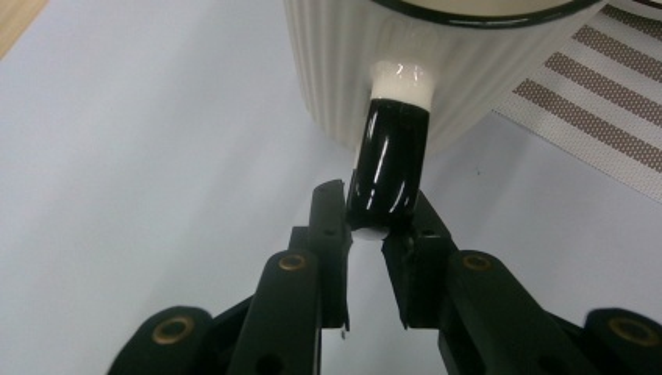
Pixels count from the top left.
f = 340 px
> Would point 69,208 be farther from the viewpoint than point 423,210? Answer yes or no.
Yes
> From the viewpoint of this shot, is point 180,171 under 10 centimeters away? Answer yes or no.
No
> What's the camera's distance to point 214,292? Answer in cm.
18.3
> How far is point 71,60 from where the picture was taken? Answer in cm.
21.3
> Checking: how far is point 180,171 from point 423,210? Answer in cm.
15.6
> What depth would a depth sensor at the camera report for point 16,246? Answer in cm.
19.5
